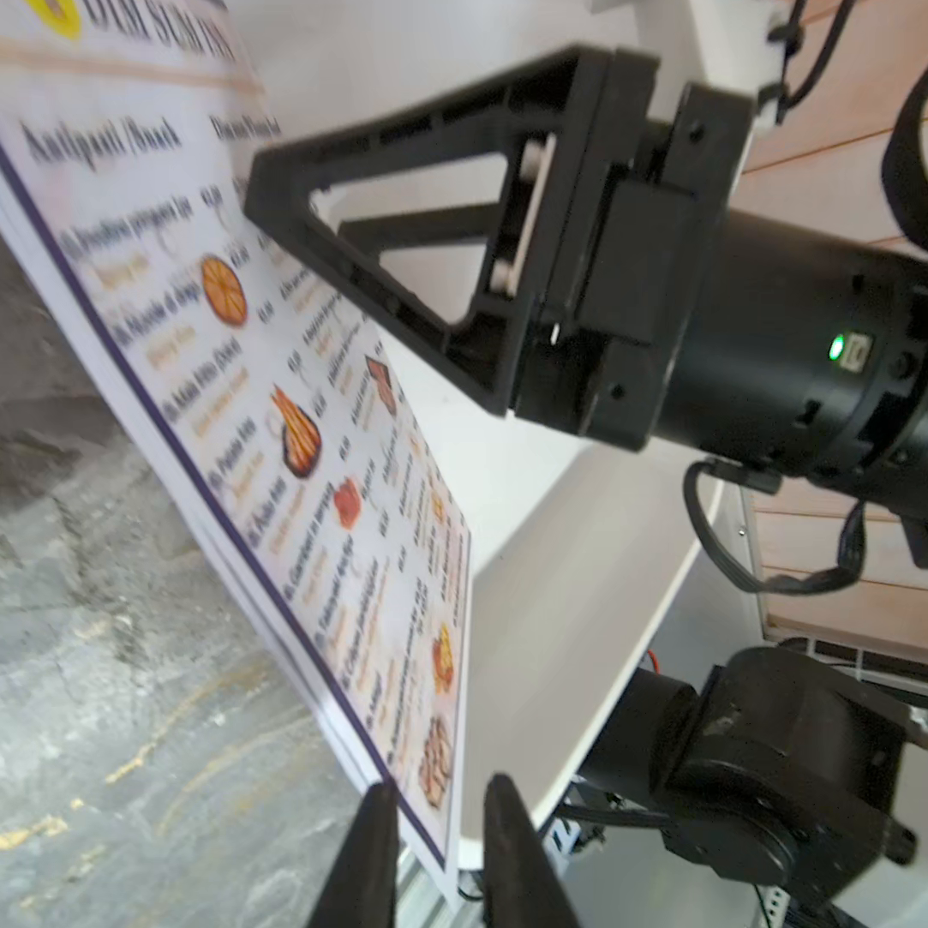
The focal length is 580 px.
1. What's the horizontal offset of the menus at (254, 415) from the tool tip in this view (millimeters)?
37 millimetres to the left
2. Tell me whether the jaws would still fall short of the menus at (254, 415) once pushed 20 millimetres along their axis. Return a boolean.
True
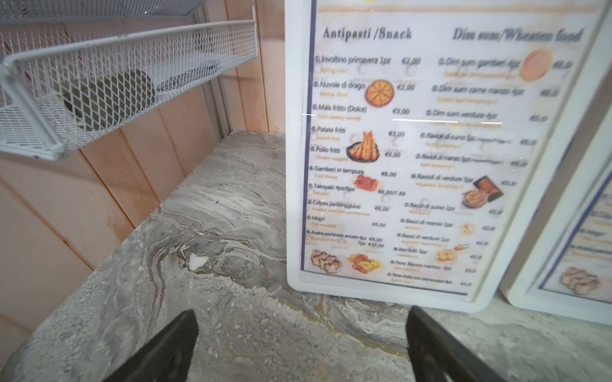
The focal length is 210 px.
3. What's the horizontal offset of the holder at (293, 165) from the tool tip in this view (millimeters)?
5 millimetres to the left
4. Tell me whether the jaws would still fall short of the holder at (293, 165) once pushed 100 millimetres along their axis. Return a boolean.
False
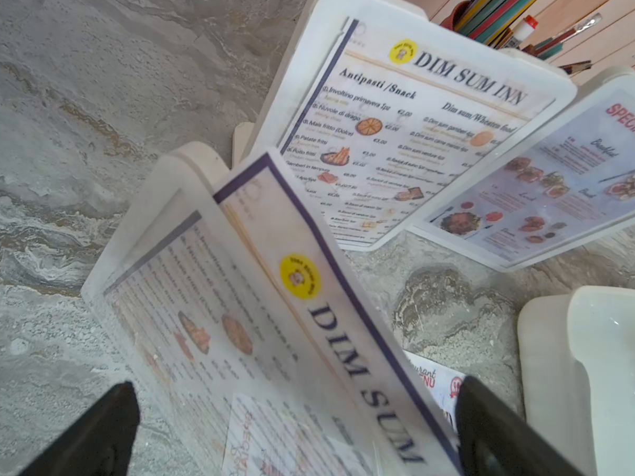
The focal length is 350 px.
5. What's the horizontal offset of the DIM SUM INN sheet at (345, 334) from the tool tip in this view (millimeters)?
13 millimetres to the right
